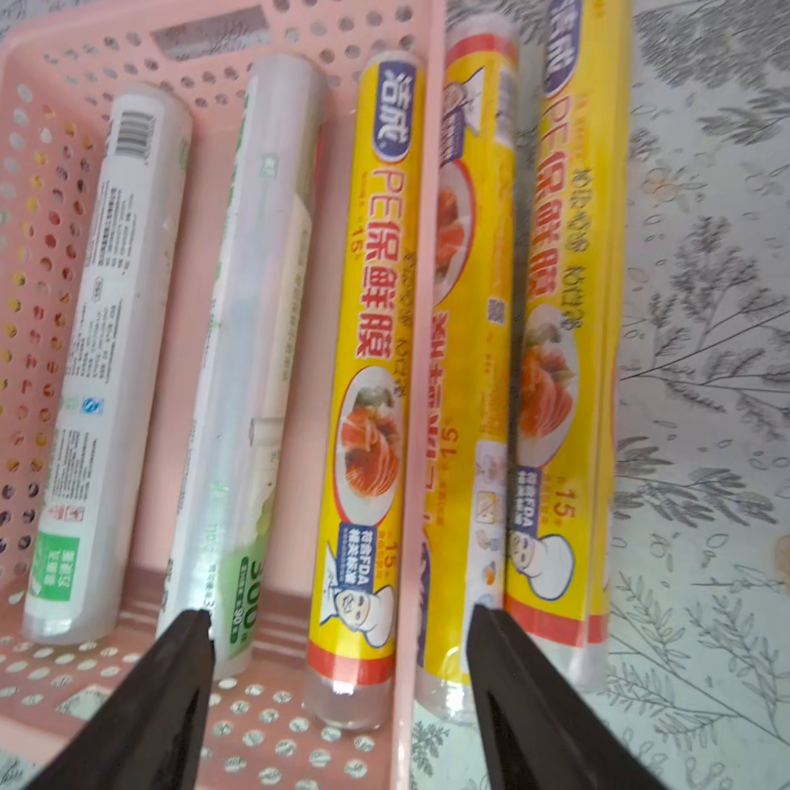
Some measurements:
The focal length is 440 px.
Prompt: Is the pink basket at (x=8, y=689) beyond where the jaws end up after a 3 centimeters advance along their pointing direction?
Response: yep

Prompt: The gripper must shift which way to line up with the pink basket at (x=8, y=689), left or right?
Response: Looks like left.

